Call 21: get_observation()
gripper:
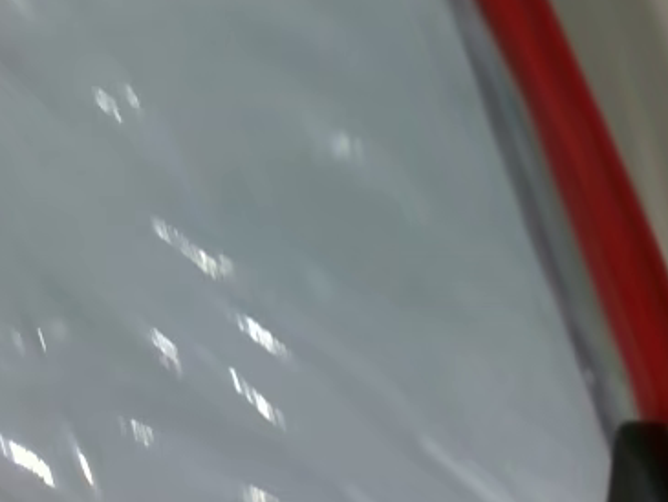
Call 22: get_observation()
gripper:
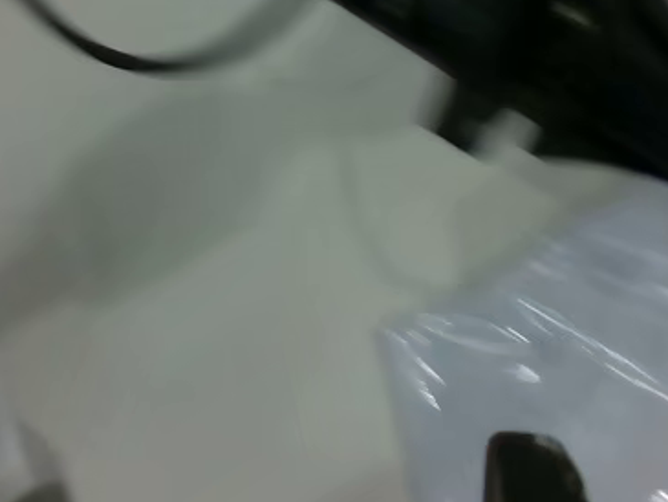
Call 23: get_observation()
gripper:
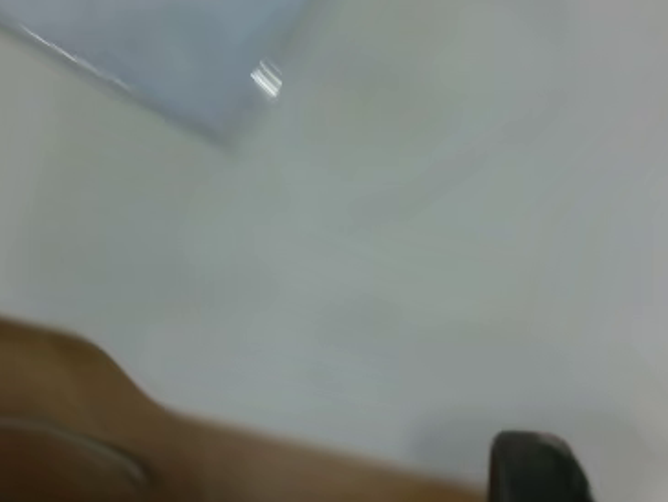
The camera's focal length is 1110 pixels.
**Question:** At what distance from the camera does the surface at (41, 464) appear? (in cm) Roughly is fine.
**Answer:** 126

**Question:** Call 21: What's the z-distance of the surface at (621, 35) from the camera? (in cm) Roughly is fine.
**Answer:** 18

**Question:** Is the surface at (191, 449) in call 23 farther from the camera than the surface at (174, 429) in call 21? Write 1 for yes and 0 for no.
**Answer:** 1

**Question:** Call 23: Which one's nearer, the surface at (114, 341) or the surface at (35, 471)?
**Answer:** surface at (114, 341)

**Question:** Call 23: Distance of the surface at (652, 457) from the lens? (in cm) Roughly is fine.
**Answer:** 51

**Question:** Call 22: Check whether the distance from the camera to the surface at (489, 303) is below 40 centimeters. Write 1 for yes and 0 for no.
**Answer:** 0

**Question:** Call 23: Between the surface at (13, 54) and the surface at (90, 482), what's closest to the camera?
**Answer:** surface at (13, 54)

